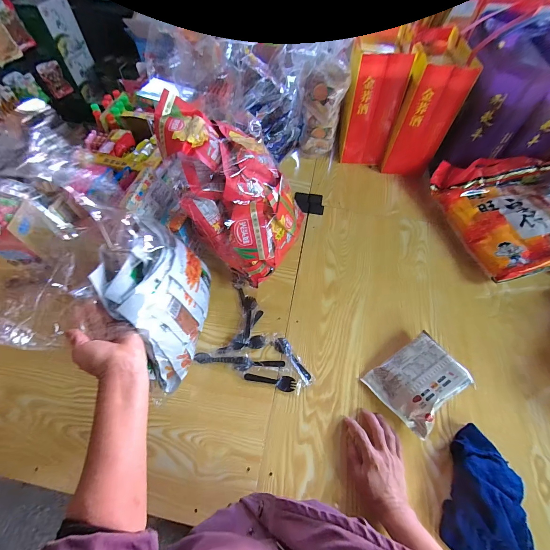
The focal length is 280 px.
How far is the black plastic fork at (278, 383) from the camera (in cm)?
60.8
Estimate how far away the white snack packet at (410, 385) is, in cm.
58.6
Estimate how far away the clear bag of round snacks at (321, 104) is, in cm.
88.4
